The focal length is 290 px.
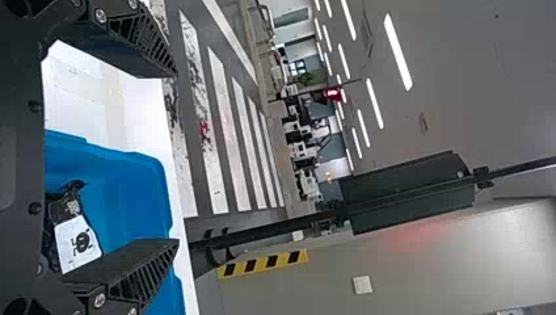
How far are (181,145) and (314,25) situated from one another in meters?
6.624

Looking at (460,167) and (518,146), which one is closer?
(460,167)

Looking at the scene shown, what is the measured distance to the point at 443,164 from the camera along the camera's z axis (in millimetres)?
1638

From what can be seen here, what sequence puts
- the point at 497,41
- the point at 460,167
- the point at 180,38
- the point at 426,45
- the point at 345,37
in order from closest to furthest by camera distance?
1. the point at 460,167
2. the point at 497,41
3. the point at 180,38
4. the point at 426,45
5. the point at 345,37

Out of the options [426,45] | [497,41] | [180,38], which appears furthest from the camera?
[426,45]

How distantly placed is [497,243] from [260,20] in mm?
7328

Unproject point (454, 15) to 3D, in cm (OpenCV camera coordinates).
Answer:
(173.1, -142.2, 284.2)

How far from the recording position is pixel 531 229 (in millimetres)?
2049

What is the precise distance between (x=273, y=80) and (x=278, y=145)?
1.749 meters

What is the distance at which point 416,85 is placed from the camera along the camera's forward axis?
4196 mm

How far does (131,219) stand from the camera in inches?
18.39

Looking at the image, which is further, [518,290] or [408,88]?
[408,88]

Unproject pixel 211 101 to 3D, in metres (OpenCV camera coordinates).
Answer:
(-0.852, -0.657, 3.431)

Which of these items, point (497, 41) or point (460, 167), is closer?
point (460, 167)

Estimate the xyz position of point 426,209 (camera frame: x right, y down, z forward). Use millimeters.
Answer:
(837, 308, 1643)

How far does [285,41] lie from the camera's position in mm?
7883

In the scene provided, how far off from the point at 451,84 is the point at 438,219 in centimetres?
175.4

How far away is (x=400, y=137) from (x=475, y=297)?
3.845m

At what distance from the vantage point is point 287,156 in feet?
25.140

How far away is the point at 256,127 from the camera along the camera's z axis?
566.8 cm

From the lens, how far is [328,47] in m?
7.302

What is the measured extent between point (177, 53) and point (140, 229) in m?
2.682

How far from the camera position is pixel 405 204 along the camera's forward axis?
163.1 centimetres
